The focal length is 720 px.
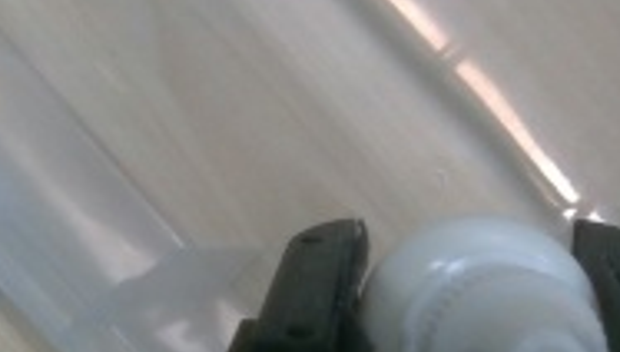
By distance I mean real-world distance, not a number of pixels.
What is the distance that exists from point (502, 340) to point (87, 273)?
0.587 feet

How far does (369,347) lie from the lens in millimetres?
86

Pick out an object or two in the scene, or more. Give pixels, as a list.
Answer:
- clear bin [442,44]

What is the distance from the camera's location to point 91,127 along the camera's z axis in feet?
0.756

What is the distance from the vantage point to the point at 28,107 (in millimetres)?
233

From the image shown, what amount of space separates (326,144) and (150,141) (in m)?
0.053

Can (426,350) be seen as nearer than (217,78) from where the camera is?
Yes

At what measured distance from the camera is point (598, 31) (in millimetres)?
215

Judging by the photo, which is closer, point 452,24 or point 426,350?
point 426,350

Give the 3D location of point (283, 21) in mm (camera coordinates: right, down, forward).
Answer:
(-7, -47, 226)

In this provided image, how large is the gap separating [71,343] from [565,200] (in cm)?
15.5

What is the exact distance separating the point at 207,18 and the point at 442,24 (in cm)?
7.2

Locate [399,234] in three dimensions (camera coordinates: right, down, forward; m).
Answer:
(0.028, 0.018, 0.217)

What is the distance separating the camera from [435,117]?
0.718 feet

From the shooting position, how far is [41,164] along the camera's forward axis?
9.10 inches

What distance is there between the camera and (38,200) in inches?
9.07

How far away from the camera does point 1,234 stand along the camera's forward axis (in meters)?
0.138
